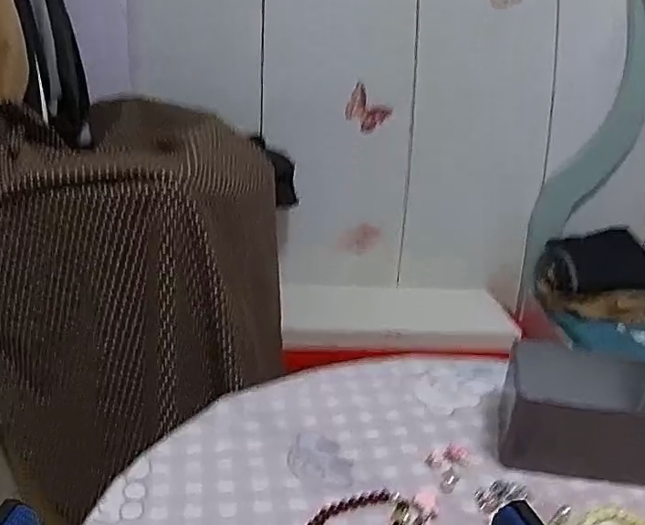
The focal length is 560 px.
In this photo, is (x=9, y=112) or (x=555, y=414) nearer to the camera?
(x=555, y=414)

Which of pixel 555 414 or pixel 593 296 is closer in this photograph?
pixel 555 414

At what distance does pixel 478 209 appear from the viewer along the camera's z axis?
61.04 inches

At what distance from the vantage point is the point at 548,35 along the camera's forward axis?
4.545 feet

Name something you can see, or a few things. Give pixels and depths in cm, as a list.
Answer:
- grey box [593,422]: 36.9 cm

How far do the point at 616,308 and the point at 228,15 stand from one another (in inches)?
48.67

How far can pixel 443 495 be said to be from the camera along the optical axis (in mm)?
373

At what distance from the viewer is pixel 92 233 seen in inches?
29.70

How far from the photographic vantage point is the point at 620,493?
368 millimetres

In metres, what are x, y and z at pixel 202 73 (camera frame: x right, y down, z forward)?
(-0.304, -0.506, 1.401)

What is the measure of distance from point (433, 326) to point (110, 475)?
2.731 ft

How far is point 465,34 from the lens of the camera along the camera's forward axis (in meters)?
1.390

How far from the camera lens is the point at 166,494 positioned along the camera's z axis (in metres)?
0.361

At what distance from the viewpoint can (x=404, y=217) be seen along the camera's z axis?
5.109 feet

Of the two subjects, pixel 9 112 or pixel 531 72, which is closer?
pixel 9 112

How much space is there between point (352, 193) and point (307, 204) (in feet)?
0.412

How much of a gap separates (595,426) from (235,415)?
0.293m

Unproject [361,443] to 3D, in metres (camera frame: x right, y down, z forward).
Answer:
(0.033, 0.143, 0.430)
